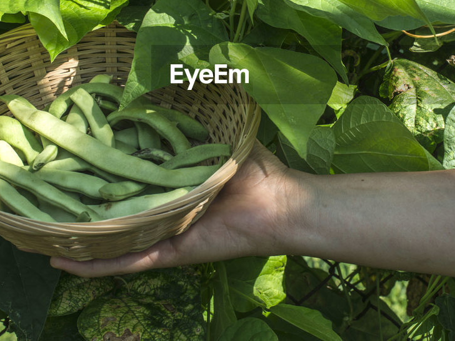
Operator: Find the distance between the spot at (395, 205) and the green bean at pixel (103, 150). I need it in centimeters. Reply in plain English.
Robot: Taking depth into account, the spot at (395, 205) and the green bean at pixel (103, 150) are 22.4 centimeters apart.
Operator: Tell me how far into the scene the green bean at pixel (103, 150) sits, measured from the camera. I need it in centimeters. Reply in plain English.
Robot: Relative to the camera, the green bean at pixel (103, 150) sits at a depth of 64.6 centimeters.
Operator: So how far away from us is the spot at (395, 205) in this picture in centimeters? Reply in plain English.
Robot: The camera's distance to the spot at (395, 205) comes out to 62.3 centimeters.
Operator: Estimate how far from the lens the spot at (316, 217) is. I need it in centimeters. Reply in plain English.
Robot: The range from the camera to the spot at (316, 217) is 63.1 centimeters.
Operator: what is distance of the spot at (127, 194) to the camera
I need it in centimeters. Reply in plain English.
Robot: Measured from the camera, the spot at (127, 194) is 61.9 centimeters away.
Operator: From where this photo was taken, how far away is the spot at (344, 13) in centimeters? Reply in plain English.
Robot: The estimated depth of the spot at (344, 13) from the camera is 57.3 centimeters.
